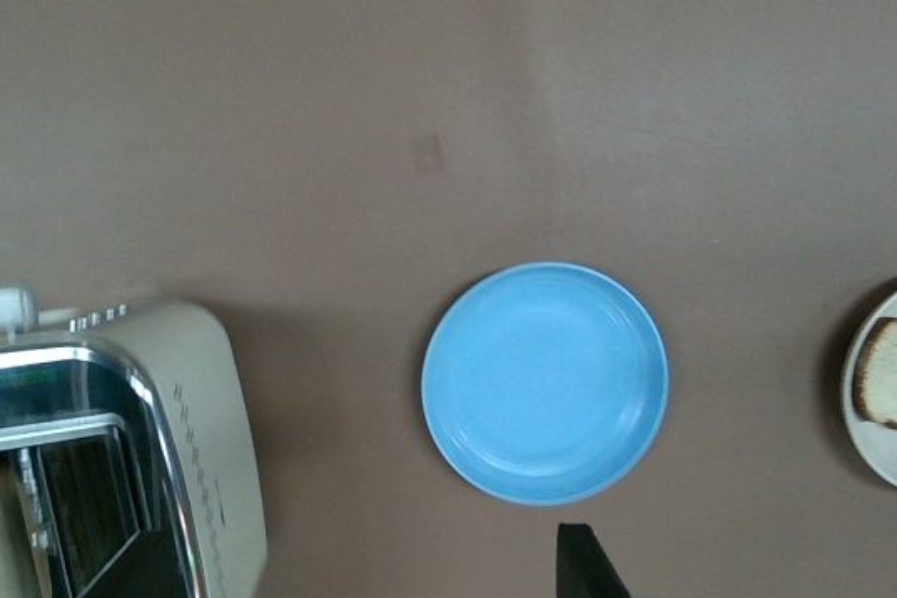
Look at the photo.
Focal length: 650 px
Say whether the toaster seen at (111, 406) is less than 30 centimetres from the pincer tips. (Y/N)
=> Y.
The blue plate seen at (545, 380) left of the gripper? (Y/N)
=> N.
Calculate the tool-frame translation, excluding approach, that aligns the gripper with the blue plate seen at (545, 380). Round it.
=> 0.12 metres right; 0.04 metres down.
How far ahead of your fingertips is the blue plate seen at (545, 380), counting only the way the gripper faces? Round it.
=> 0.37 metres.
